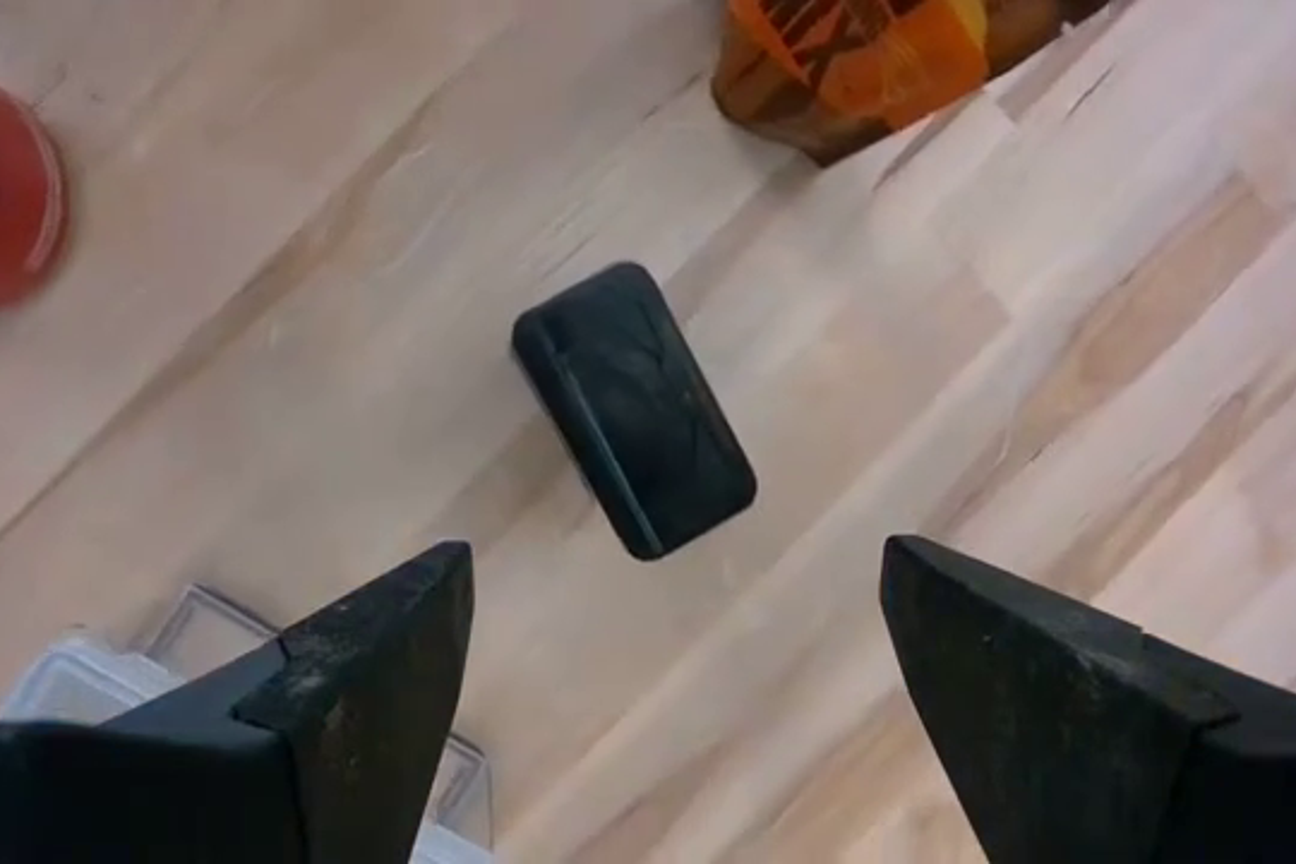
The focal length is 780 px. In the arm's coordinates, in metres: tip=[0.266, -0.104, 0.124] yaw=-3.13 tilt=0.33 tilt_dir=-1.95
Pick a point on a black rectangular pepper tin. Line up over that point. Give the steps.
Black rectangular pepper tin: at (637, 409)
Going straight down, the gripper lands at: (612, 521)
Offset right in the image: about 0.004 m
Offset up in the image: about 0.024 m
Image right, in the arm's axes = (cos(yaw), sin(yaw)) = (cos(-3.13), sin(-3.13)) = (-1.000, -0.012)
Image up, in the arm's axes = (-sin(yaw), cos(yaw)) = (0.012, -1.000)
Move = offset right * image right + offset up * image up = 0.004 * (-1.000, -0.012) + 0.024 * (0.012, -1.000) = (-0.004, -0.024) m
Goal = tip + move = (0.266, -0.104) + (-0.004, -0.024) = (0.262, -0.128) m
Length of the move = sqrt((-0.004)^2 + (-0.024)^2) = 0.024 m
Already lined up (within 0.02 m)? 0.024 >= 0.02, so no
